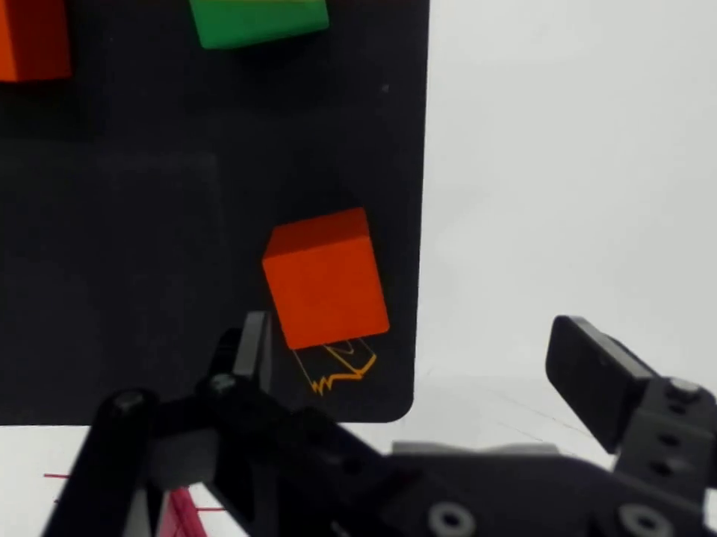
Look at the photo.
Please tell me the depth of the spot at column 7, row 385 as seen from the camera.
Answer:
The depth at the spot at column 7, row 385 is 32.6 cm.
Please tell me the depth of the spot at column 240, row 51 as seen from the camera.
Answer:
The depth at the spot at column 240, row 51 is 25.7 cm.
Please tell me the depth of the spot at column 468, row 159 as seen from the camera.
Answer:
The depth at the spot at column 468, row 159 is 28.3 cm.
